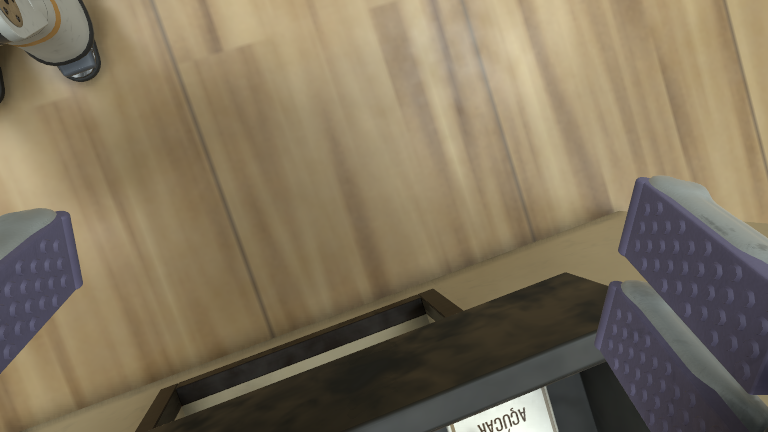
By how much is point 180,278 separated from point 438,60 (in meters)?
0.659

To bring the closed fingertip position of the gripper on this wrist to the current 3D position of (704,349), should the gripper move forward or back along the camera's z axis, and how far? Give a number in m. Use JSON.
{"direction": "back", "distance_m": 0.019}

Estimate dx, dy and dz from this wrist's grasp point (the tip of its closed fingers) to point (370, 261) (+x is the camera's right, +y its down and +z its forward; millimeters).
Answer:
(-20, 82, 1019)

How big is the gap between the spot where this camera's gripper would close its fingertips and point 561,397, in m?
0.241

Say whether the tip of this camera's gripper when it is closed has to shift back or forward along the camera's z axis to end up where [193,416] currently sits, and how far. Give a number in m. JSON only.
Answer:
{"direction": "forward", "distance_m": 0.169}

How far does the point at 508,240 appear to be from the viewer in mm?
1195

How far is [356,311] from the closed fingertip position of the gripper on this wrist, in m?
1.006

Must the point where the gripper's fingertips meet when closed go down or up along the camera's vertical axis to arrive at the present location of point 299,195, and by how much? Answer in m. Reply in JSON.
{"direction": "up", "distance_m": 0.049}

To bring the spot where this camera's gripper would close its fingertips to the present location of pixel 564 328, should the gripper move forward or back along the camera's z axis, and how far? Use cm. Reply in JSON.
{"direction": "forward", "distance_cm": 12.5}

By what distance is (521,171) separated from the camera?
3.907ft

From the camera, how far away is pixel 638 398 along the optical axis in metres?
0.119

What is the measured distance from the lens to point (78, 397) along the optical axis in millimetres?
1072

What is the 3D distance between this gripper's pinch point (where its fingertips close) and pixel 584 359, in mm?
153

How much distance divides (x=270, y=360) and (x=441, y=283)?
0.369 metres

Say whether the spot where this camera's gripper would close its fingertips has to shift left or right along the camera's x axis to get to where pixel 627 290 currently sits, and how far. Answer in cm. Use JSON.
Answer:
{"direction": "right", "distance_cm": 6.2}

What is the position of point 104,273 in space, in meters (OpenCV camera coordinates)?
(-0.520, 0.107, 1.067)

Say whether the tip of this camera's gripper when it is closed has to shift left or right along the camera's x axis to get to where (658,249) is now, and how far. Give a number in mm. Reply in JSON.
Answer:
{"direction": "right", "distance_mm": 61}

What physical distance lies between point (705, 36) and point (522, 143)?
47.7 cm

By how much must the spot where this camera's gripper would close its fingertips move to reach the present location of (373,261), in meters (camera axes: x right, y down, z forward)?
(-0.014, 0.082, 1.020)

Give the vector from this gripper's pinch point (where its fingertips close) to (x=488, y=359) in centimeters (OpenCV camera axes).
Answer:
(5.3, 5.3, 11.9)
